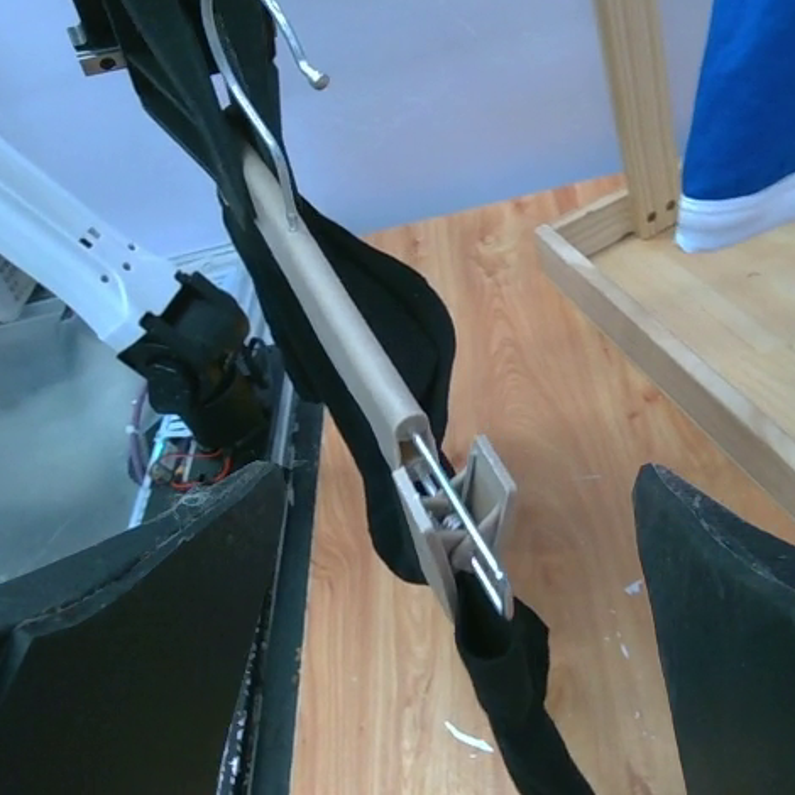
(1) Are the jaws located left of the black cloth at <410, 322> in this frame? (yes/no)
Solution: No.
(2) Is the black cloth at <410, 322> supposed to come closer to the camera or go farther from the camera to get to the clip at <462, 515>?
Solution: closer
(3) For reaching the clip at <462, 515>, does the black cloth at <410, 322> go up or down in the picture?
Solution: down
